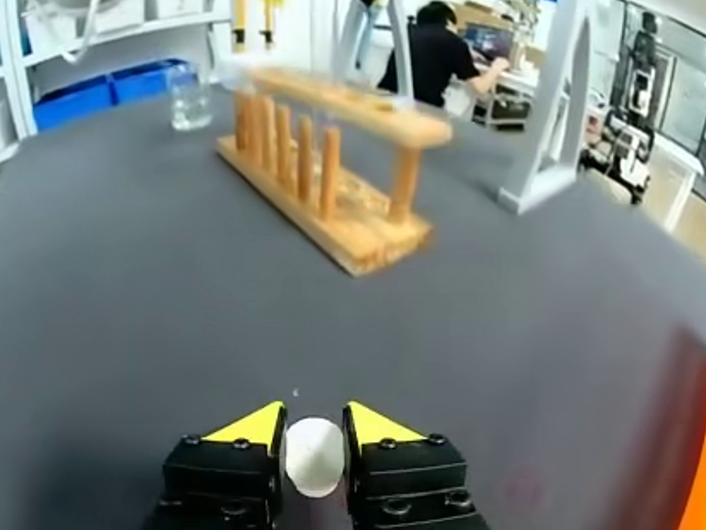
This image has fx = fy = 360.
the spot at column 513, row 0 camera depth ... 329 cm
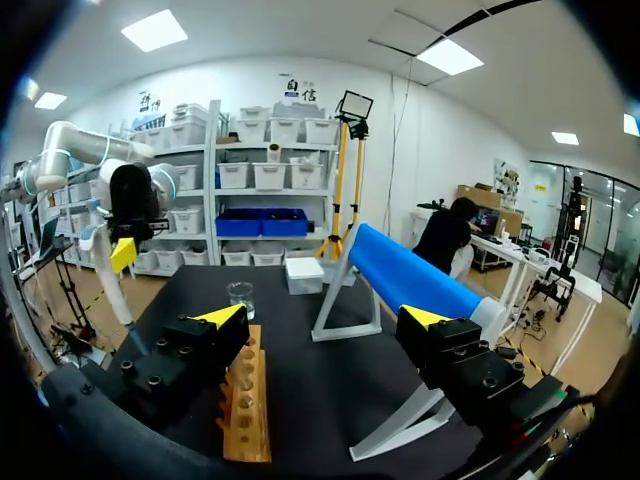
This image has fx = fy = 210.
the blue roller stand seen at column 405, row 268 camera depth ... 22 cm
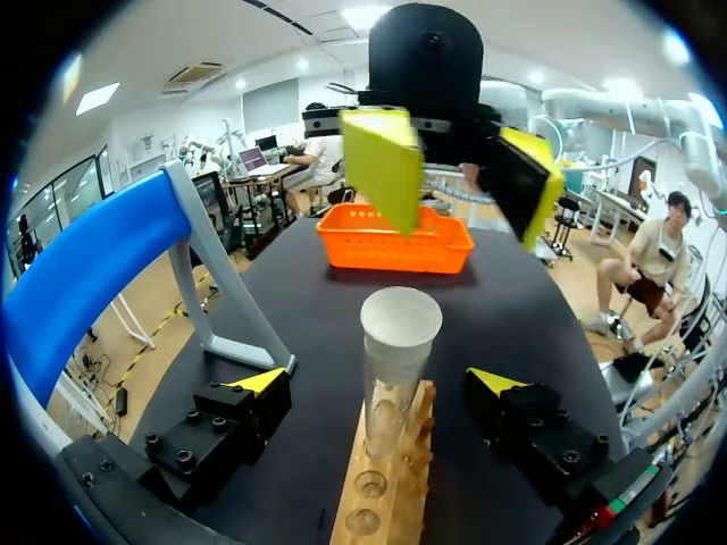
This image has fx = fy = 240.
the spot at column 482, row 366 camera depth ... 29 cm
